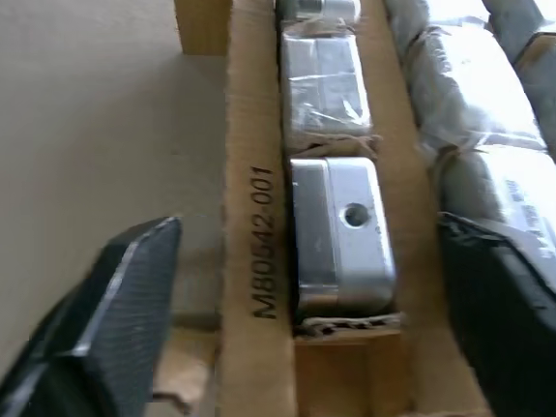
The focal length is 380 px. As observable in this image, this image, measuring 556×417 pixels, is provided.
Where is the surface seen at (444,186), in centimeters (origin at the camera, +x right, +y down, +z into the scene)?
(4.6, -0.6, 10.7)

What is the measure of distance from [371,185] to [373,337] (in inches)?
1.40

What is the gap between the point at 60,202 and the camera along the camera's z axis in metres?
0.14

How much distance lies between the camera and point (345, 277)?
8.3cm

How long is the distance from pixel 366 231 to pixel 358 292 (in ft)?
0.05

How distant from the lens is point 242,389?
0.08 m

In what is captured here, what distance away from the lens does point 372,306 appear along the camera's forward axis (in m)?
0.09

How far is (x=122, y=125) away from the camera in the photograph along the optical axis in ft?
0.52

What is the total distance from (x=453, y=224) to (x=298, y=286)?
1.54 inches

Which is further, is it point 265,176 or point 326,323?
point 265,176

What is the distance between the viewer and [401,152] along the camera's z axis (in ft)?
0.37

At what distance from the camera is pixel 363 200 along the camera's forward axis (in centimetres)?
9.2

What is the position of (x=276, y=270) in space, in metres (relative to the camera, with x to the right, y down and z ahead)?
(0.000, 0.015, 0.093)

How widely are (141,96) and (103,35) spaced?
0.05 metres

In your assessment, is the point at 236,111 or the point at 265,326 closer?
the point at 265,326

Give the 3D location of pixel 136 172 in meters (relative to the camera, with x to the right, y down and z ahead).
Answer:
(-0.054, -0.014, 0.146)

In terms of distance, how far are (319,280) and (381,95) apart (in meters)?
0.07

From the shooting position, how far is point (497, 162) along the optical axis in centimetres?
9.8

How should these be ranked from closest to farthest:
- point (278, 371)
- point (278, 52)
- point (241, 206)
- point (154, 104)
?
point (278, 371) → point (241, 206) → point (278, 52) → point (154, 104)

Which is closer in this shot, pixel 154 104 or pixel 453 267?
pixel 453 267

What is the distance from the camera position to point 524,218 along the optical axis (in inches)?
3.37

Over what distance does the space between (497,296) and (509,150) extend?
4.8 centimetres

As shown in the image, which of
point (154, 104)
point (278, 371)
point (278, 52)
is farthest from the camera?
point (154, 104)
